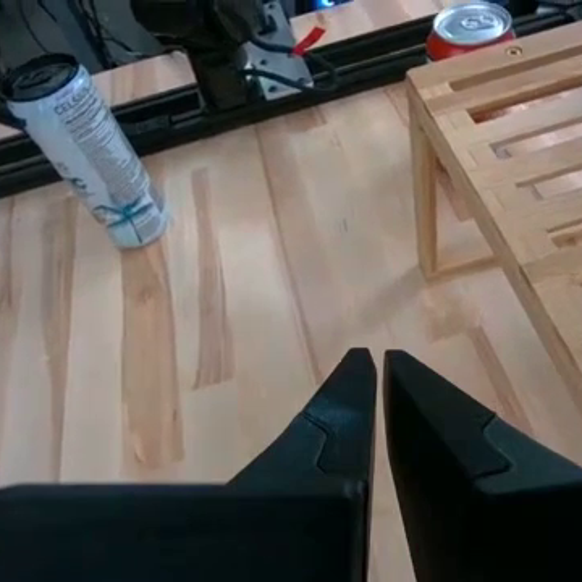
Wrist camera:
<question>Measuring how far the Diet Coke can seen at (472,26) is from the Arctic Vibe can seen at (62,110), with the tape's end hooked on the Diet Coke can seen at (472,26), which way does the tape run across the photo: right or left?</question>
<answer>left</answer>
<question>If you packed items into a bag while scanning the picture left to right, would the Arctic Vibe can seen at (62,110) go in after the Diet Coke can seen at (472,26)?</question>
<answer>no</answer>
